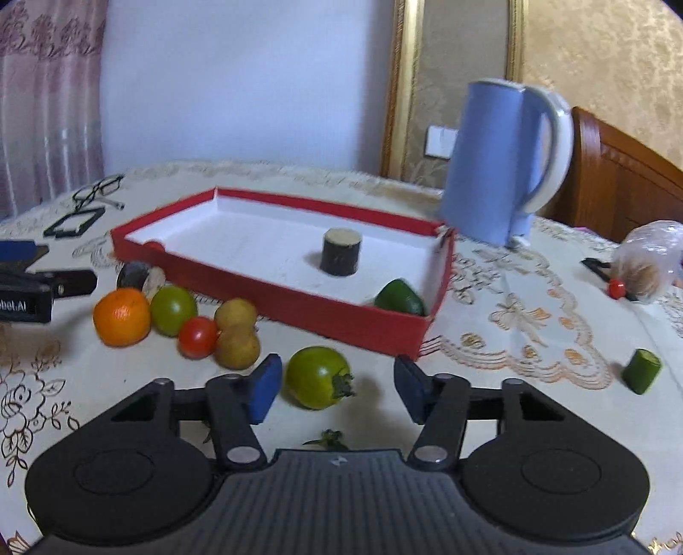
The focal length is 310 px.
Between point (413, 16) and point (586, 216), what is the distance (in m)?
0.827

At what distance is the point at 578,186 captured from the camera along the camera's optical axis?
2.549 ft

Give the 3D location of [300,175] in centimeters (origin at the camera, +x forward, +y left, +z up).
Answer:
(66.0, 7.8, 23.7)

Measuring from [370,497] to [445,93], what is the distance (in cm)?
100.9

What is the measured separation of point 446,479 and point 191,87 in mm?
1286

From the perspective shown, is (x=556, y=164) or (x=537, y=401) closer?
(x=537, y=401)

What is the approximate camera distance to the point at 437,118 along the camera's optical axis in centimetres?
82.7

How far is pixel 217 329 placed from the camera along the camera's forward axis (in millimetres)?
193

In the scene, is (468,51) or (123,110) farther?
(123,110)

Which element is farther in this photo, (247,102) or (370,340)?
(247,102)

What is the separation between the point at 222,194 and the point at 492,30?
940mm

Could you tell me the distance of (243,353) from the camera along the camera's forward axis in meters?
0.176

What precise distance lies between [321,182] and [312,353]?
1.682 ft

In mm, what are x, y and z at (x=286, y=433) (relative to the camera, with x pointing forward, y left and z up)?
(147, 25, -75)

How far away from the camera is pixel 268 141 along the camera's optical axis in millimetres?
1008

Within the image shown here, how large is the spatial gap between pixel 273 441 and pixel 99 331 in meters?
0.141

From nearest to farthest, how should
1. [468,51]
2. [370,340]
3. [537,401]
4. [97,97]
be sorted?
[537,401] < [370,340] < [468,51] < [97,97]

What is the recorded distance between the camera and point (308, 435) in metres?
0.148

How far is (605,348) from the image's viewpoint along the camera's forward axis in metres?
0.214

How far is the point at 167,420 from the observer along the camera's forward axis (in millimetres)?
65

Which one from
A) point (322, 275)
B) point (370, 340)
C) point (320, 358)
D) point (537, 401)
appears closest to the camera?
point (537, 401)

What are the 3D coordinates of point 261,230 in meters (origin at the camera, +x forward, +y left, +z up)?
(0.369, 0.089, 0.065)

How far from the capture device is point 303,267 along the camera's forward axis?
0.301m
